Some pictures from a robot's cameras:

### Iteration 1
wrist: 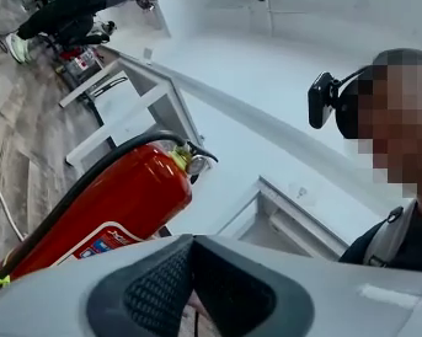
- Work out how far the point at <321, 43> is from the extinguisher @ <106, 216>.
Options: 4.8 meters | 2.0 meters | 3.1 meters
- 3.1 meters
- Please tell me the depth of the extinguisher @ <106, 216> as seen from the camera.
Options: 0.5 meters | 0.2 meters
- 0.2 meters
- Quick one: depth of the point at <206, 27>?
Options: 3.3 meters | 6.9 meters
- 3.3 meters

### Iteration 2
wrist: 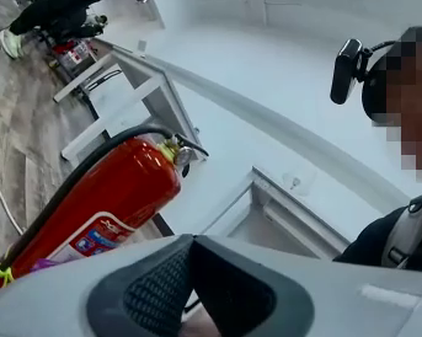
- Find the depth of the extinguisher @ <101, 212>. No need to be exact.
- 0.2 meters
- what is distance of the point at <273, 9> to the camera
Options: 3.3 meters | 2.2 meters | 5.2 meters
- 2.2 meters
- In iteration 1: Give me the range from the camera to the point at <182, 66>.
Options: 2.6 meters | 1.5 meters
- 2.6 meters
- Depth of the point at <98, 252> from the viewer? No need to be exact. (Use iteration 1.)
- 0.2 meters

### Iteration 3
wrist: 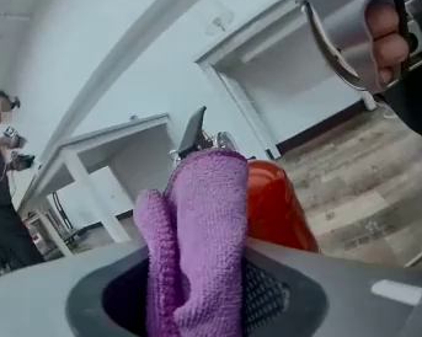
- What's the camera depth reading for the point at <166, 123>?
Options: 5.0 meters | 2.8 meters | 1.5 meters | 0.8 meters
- 1.5 meters
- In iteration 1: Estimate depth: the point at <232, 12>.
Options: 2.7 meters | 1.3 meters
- 2.7 meters
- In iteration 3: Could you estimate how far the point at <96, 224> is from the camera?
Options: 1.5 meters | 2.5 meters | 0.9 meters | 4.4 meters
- 2.5 meters
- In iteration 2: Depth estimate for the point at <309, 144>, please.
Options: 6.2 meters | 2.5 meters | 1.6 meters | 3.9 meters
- 1.6 meters
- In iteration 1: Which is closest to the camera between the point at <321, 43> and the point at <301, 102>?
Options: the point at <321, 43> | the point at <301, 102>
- the point at <301, 102>
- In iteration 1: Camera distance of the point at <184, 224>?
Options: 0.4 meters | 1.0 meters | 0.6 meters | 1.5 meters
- 1.5 meters
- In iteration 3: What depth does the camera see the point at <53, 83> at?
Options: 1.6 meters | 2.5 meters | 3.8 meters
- 1.6 meters
